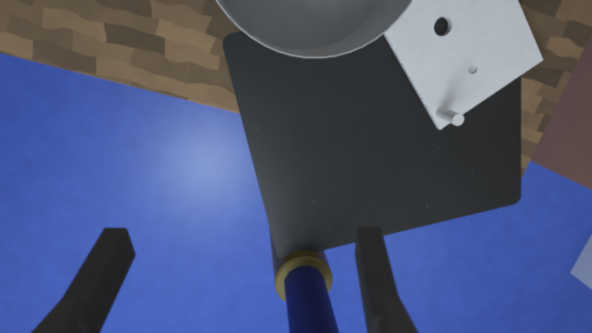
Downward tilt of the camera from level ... 70 deg
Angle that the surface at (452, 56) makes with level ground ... 0 deg
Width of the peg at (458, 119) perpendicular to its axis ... 1.5 centimeters
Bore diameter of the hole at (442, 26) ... 2.4 centimeters
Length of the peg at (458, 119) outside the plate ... 4.8 centimeters
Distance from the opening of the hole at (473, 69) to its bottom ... 0.6 centimeters
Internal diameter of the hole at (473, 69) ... 1.3 centimeters
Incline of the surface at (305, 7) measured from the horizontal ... 0 deg
